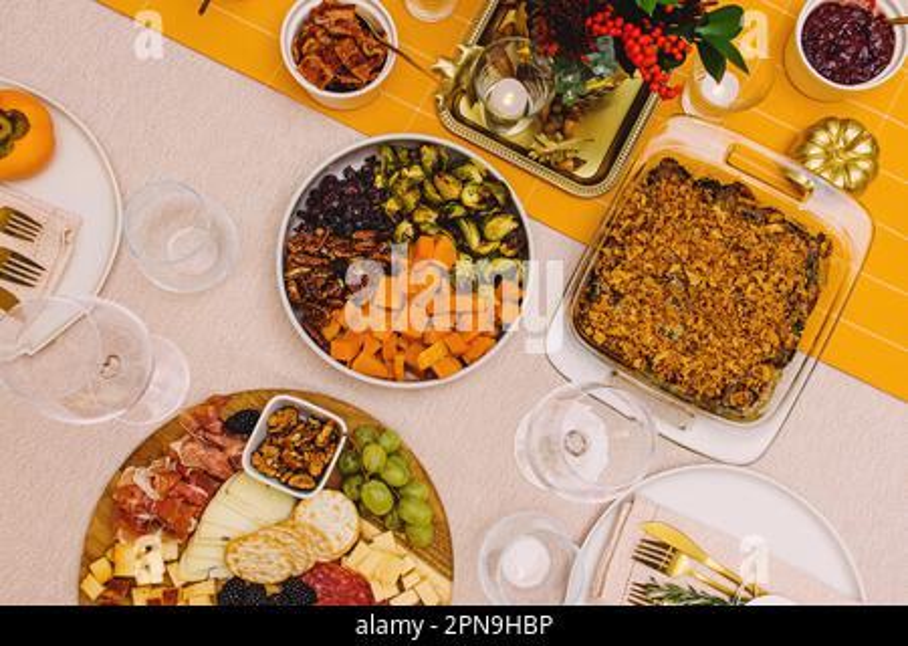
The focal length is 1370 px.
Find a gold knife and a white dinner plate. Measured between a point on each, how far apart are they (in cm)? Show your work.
Gold knife: at (695, 552), depth ≈ 117.0 cm
White dinner plate: at (737, 519), depth ≈ 117.4 cm
Gap across the image ≈ 4.6 cm
Depth gap = 117.4 − 117.0 = 0.4 cm
Distance = √(gap across the image² + depth gap²) = √(4.6² + 0.4²) = 4.6 cm
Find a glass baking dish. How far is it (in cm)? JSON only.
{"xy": [775, 194], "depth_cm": 119.5}
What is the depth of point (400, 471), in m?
1.16
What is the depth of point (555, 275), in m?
1.19
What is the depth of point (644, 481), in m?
1.16
